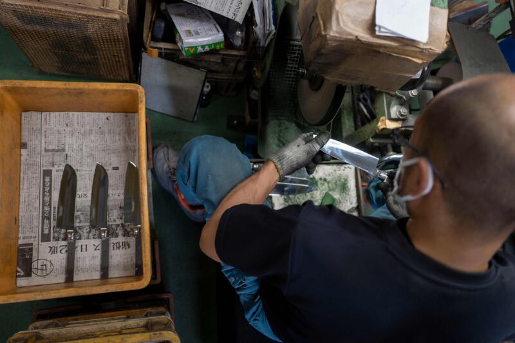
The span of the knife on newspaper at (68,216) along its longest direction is 249 millimetres.
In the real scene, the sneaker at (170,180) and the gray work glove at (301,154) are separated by 398 millimetres, point to point.
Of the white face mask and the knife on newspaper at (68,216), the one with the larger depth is the knife on newspaper.
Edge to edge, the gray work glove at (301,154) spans 83 millimetres.
